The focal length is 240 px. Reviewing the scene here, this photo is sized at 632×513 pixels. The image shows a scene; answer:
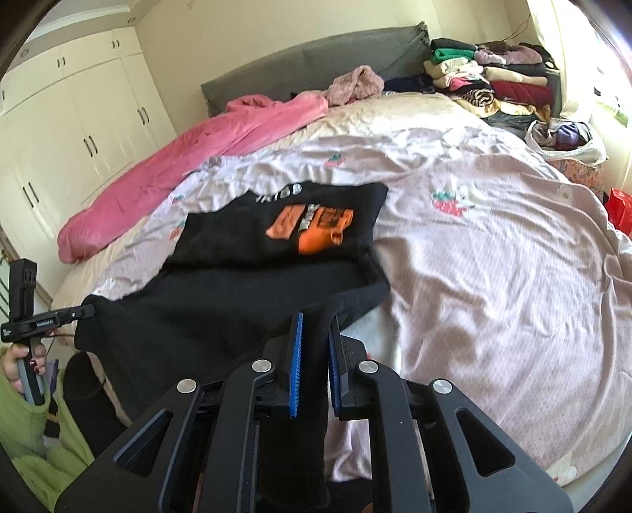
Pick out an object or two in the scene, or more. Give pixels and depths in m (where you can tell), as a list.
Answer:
- pink blanket (190, 158): 0.888 m
- pale pink quilt (494, 276): 0.204 m
- grey headboard (308, 67): 1.590 m
- green sleeve (28, 426)

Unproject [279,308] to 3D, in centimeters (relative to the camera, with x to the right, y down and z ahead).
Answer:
(-3.6, 5.1, 24.7)

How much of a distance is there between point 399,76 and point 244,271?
1.99m

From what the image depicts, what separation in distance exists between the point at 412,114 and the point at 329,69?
1.25 m

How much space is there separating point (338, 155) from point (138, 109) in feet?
9.13

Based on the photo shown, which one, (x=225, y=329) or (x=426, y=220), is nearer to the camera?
(x=225, y=329)

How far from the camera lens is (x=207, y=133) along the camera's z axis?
1.02 metres

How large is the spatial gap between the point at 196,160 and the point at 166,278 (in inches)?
29.11

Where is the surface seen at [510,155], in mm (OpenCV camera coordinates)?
(374, -197, 315)

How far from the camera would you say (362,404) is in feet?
0.20

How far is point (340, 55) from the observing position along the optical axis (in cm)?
146.5

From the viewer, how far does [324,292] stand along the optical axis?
25.1cm

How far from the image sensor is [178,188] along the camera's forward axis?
79.0 cm

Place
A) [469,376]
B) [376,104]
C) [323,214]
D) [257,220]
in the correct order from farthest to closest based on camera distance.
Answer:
[376,104]
[257,220]
[323,214]
[469,376]

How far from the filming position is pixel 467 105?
103.6 cm

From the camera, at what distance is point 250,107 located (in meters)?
1.28

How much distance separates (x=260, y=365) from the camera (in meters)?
0.08

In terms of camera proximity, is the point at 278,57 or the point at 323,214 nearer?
the point at 323,214
